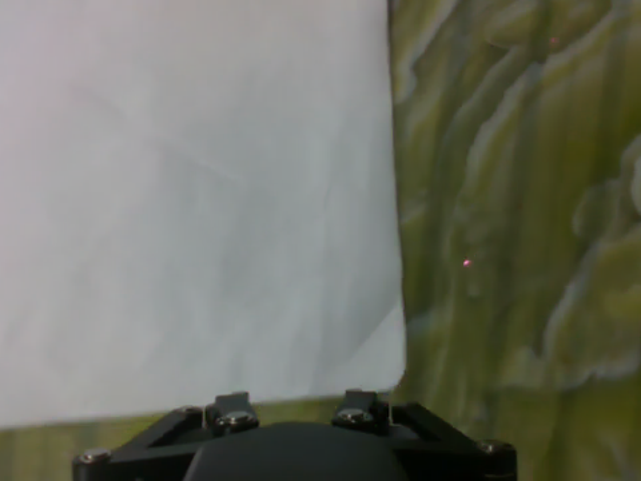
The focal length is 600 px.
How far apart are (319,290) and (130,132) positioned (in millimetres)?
123

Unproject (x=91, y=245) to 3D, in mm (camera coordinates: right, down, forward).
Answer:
(-114, 2, 300)

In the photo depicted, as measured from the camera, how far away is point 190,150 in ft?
0.985

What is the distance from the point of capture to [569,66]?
1.012ft

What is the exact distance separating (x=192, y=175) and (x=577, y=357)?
0.218m

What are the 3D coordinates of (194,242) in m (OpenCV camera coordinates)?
(-0.064, 0.001, 0.302)

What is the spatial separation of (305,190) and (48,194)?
127 mm

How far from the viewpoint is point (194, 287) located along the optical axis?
0.995 feet

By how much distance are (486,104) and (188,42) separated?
153 mm

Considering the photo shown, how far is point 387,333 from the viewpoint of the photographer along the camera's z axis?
31.0cm

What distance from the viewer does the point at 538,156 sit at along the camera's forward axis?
0.310 metres

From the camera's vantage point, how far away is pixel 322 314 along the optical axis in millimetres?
308

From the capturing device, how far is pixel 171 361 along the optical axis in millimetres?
304

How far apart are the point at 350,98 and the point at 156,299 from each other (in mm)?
141

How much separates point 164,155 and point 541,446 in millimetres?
244

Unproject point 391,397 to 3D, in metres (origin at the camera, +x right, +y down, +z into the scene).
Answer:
(0.037, 0.081, 0.312)

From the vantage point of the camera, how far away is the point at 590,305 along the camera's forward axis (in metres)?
0.315

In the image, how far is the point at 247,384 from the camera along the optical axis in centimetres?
30.7
